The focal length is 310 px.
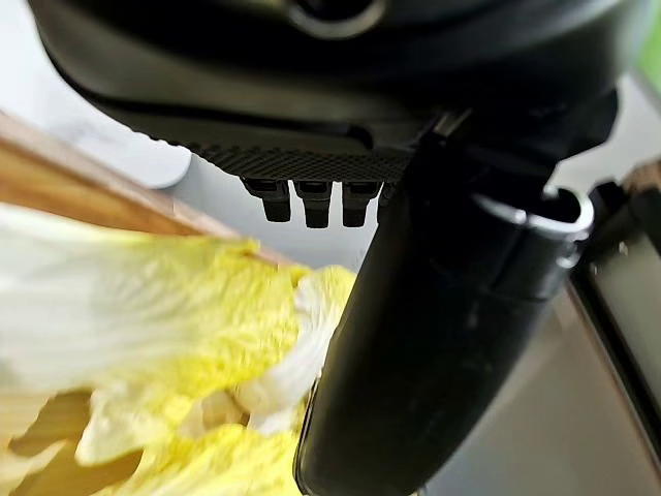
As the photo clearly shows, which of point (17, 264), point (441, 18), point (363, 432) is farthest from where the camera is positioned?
point (17, 264)

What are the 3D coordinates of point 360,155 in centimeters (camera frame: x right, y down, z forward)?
(0.3, -2.3, 6.8)

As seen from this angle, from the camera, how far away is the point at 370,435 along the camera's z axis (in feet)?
0.231

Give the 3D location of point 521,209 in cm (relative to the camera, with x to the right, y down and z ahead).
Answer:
(2.7, -0.8, 4.9)

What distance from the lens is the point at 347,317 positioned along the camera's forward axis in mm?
68

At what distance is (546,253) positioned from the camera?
0.049 metres

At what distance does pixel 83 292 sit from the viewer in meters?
0.123

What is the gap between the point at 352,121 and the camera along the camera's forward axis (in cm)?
5.5

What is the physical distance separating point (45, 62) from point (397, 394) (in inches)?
29.99

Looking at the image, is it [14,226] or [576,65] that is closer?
[576,65]

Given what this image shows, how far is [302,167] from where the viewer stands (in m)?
0.080

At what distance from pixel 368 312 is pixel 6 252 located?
0.132 meters

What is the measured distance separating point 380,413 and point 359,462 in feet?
0.062

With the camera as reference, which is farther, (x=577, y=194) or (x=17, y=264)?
(x=17, y=264)

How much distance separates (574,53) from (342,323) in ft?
0.197

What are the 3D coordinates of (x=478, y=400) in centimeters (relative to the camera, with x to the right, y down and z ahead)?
(2.6, 2.7, 6.3)

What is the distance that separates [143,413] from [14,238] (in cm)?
9.3

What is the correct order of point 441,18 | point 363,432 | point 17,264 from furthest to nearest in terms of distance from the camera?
point 17,264 → point 363,432 → point 441,18

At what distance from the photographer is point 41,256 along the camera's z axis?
0.365 ft

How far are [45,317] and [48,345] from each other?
0.042 feet

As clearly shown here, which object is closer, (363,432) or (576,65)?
(576,65)

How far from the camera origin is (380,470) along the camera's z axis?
0.075 meters

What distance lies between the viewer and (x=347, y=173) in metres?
0.082
